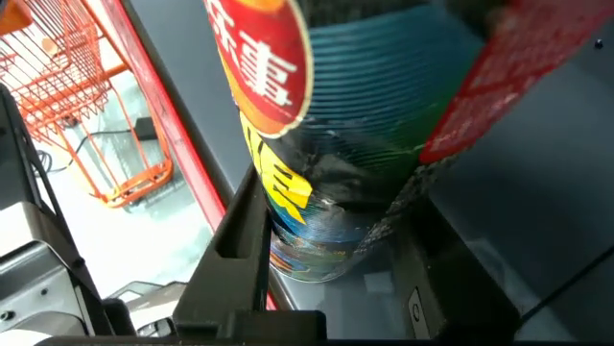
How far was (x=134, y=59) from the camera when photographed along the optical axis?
0.989ft

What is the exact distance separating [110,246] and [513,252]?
121.8cm

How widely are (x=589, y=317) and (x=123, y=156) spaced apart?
1.37 meters

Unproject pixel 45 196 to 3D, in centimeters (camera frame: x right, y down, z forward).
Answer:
(-30.3, 2.9, 36.4)

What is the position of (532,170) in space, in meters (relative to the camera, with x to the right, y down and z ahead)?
(0.169, -0.001, 0.233)

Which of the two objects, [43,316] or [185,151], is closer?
[185,151]

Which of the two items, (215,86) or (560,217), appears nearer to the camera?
(560,217)

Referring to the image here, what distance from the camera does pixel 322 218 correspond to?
3.00 inches

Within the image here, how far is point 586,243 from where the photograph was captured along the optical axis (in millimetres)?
208

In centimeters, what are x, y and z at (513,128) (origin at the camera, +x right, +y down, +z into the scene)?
(16.5, -3.5, 24.9)

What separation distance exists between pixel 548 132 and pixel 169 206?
44.38 inches

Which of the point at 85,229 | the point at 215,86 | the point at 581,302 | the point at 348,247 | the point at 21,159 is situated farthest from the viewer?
the point at 85,229

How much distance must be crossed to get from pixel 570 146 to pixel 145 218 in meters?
1.18

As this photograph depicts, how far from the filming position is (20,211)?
32.6 cm

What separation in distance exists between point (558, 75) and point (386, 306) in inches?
9.49

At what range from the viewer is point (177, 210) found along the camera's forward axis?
1121 millimetres

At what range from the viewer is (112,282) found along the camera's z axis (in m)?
1.04

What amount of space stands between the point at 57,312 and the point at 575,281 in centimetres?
43.4

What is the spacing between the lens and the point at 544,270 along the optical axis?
20.1 centimetres

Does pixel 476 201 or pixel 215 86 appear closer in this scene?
pixel 476 201

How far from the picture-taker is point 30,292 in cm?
31.8

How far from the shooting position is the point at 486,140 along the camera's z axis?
245 mm

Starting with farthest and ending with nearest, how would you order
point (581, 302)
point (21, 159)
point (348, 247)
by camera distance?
1. point (21, 159)
2. point (581, 302)
3. point (348, 247)
